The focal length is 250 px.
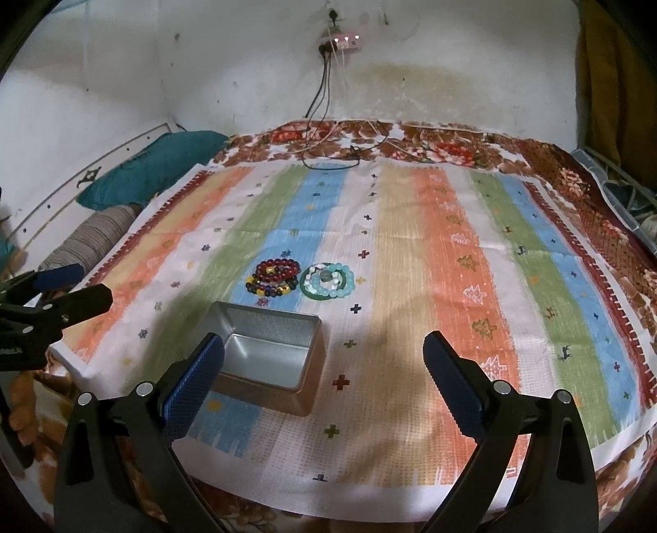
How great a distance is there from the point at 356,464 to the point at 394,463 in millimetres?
38

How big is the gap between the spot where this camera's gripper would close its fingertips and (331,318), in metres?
0.215

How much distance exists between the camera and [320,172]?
72.4 cm

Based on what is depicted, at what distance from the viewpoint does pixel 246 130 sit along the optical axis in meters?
1.055

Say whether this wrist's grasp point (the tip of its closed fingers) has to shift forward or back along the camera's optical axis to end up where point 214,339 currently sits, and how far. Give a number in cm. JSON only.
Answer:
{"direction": "back", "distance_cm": 2.9}

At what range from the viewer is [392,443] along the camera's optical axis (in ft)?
0.666

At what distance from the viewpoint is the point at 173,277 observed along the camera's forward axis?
0.427 meters

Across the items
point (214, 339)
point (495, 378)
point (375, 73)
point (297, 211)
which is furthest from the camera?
point (375, 73)

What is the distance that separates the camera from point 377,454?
0.194 metres

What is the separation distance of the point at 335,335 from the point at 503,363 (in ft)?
0.753

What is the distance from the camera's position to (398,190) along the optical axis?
60.2 cm

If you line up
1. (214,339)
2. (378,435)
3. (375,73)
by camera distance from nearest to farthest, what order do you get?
(214,339) → (378,435) → (375,73)

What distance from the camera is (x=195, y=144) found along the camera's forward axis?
89.1 centimetres

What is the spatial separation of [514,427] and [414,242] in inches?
16.60

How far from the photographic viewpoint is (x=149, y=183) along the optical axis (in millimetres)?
702

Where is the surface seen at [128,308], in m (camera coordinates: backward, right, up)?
(-0.366, -0.379, -0.078)

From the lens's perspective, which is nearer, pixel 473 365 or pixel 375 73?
pixel 473 365

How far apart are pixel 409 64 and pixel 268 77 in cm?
60.5

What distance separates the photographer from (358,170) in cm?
70.7

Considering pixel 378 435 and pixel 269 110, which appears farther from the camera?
pixel 269 110

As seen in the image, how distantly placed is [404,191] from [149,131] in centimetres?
125.1

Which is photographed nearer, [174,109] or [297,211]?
[297,211]

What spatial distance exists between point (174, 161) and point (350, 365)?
977 millimetres

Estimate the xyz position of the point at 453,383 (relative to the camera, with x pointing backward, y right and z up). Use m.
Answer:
(-0.080, 0.048, -0.044)

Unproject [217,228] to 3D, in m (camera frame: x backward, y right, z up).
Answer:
(-0.538, -0.255, 0.091)

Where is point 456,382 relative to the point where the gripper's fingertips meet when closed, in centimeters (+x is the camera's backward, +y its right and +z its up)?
(5.1, 4.6, -0.6)

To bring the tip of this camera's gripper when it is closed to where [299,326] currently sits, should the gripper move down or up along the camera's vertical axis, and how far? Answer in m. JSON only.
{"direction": "down", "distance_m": 0.030}
